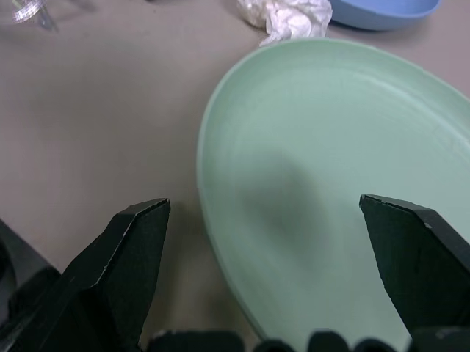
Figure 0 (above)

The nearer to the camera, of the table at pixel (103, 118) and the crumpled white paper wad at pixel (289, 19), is the table.
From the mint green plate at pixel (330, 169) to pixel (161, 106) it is 9 cm.
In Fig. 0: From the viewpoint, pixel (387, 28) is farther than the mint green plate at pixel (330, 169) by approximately 8 cm.
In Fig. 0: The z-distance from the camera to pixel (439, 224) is 7 cm.
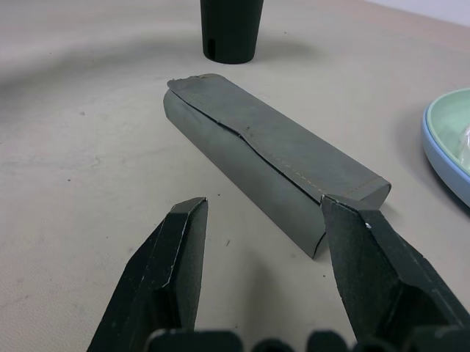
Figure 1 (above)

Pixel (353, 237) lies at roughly 8 cm from the camera.
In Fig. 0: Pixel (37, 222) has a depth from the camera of 10 cm.
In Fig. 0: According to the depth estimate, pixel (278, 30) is 18 cm from the camera.
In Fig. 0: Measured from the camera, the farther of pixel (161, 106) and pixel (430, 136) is pixel (430, 136).
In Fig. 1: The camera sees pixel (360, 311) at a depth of 7 cm.
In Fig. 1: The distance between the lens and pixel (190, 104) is 16 cm.
